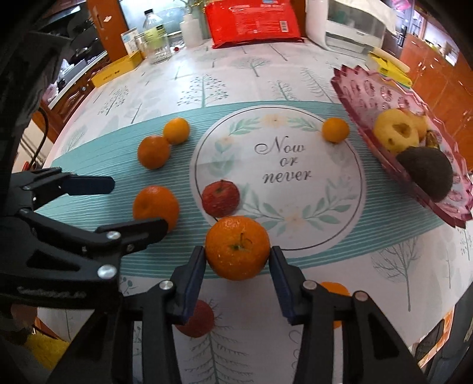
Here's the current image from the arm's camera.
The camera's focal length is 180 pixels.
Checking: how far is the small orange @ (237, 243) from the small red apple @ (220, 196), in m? 0.054 m
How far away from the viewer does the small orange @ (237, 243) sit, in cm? It's roughly 10.3 cm from the lens.
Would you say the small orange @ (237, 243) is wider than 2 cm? yes
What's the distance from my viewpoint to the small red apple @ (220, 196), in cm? Somewhere near 14.7 cm.
